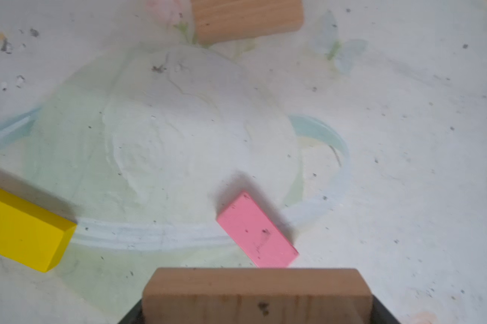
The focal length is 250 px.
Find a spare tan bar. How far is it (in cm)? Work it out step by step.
Location: (245, 14)
Endpoints: (192, 20), (302, 4)
Size in pixels = sqrt((302 - 192)**2 + (20 - 4)**2) = 111 px
True size ~ 7.6 cm
Depth = focal length * true size / size in pixels = 250 * 7.6 / 111 = 17.1 cm
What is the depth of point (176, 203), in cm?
18.6
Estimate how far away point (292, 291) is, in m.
0.082
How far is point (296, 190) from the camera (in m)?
0.198
